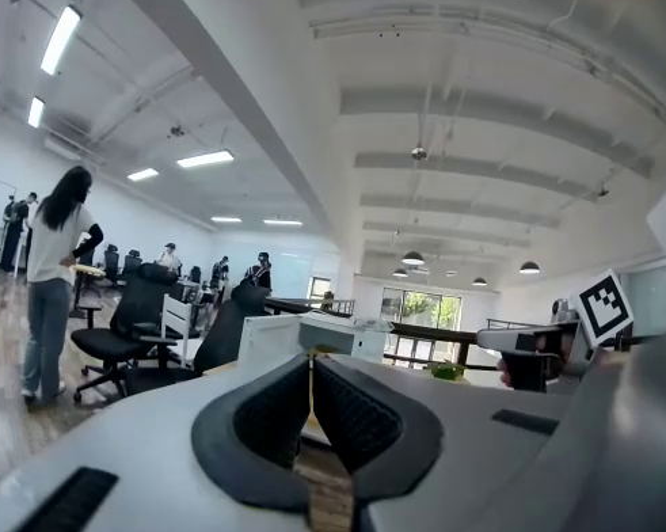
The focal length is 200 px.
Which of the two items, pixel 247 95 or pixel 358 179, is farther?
pixel 358 179

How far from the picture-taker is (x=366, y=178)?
4391 mm

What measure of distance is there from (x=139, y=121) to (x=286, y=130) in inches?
148.47

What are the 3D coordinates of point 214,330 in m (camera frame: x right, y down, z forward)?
(-0.789, 0.450, 1.227)

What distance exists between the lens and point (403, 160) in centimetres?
358.5

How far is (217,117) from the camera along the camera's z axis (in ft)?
8.603

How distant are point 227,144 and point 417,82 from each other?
3479 mm

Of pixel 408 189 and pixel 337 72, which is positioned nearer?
pixel 337 72

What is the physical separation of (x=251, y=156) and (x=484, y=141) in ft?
14.392

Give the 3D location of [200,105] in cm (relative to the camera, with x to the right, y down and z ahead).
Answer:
(-205.5, -256.1, 229.4)

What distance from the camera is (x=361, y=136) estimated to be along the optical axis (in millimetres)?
3177

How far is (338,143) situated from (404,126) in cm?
114.3

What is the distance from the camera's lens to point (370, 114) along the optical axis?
2375 millimetres

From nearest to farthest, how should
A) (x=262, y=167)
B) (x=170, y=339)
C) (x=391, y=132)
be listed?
(x=170, y=339), (x=391, y=132), (x=262, y=167)

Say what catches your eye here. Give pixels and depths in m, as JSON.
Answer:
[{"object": "open door", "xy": [271, 339], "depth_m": 0.815}]

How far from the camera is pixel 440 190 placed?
435.4 centimetres

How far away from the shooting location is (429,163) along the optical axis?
3507 millimetres

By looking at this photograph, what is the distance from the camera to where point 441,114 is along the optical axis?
2155 mm
